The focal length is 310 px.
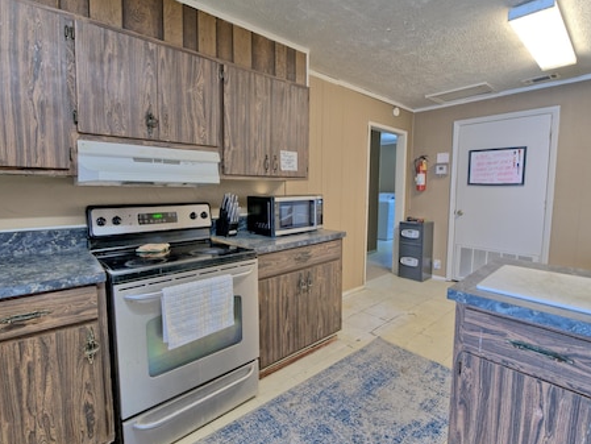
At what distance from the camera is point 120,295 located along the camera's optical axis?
4.42ft

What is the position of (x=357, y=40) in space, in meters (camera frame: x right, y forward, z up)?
(0.46, 2.30, 1.36)

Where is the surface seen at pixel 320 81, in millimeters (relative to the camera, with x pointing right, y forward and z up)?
(237, 2999, 1378)

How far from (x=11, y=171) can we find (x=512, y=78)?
13.3 feet

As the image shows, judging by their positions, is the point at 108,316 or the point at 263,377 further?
the point at 263,377

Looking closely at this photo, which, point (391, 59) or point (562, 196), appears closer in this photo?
point (391, 59)

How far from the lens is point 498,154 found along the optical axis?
3.68 m

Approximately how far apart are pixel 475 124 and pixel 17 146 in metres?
4.32

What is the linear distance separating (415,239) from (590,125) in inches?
80.2

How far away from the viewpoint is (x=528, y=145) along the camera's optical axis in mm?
3463

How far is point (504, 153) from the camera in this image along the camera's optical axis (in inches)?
143

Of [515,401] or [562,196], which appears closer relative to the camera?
[515,401]

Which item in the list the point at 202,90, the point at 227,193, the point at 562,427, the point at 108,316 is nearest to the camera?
the point at 562,427

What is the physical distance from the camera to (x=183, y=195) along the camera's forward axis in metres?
2.15

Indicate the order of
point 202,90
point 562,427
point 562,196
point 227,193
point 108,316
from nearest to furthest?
point 562,427
point 108,316
point 202,90
point 227,193
point 562,196

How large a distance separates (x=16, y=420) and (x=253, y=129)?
6.20 feet

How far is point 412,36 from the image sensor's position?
2.24 m

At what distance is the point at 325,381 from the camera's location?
207cm

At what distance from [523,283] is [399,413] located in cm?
109

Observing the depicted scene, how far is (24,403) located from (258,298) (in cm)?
113

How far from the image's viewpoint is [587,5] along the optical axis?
6.14 ft

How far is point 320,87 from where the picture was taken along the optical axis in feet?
9.87

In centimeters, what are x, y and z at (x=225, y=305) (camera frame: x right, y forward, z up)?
(-37, 163, -43)
